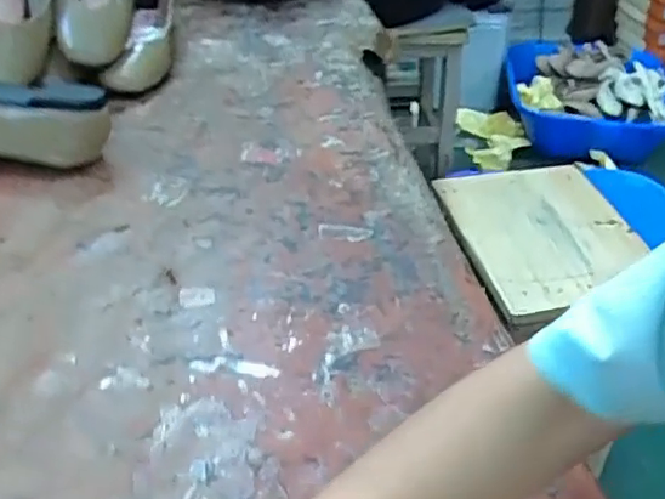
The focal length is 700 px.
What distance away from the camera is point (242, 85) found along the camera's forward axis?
0.89 metres

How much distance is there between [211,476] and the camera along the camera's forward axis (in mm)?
429

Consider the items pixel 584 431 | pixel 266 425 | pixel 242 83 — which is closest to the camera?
pixel 584 431

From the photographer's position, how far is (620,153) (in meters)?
1.98

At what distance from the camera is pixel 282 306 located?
562 mm

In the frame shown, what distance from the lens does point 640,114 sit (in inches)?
78.15

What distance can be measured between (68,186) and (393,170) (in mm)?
314

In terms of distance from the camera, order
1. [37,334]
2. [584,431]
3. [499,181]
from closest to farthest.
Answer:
[584,431] < [37,334] < [499,181]

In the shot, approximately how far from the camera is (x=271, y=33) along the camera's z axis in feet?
3.23

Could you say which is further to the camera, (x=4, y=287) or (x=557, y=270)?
(x=557, y=270)

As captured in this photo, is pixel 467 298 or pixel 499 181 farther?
pixel 499 181

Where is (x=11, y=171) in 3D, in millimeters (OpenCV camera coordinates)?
(-307, -71, 724)

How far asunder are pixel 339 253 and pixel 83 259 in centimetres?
21.4

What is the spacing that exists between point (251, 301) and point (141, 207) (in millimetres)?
192

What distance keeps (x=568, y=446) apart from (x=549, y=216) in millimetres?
723

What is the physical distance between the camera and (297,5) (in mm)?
1073

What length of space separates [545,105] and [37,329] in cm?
180.0

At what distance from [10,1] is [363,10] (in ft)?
1.51

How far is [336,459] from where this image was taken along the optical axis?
0.44m

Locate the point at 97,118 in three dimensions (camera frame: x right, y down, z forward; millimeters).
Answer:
(-224, -123, 722)

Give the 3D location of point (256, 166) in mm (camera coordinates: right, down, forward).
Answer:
(-75, -81, 740)

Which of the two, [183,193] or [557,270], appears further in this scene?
[557,270]

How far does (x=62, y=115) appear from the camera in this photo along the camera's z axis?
714 mm
